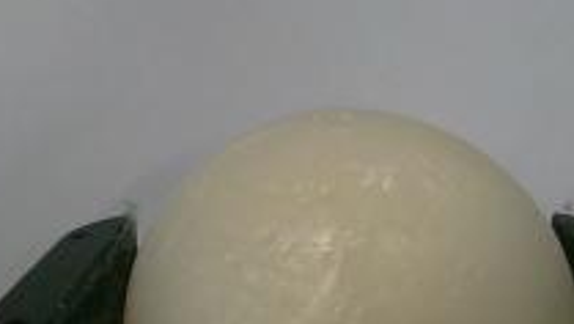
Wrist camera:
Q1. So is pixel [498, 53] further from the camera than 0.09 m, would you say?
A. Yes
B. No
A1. A. Yes

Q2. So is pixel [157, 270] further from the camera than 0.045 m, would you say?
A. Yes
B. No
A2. A. Yes

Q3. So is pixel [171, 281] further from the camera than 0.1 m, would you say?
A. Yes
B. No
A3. B. No

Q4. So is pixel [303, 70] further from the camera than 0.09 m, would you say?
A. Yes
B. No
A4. A. Yes

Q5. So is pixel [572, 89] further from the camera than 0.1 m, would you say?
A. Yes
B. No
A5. A. Yes

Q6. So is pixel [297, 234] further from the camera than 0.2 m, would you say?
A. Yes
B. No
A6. B. No

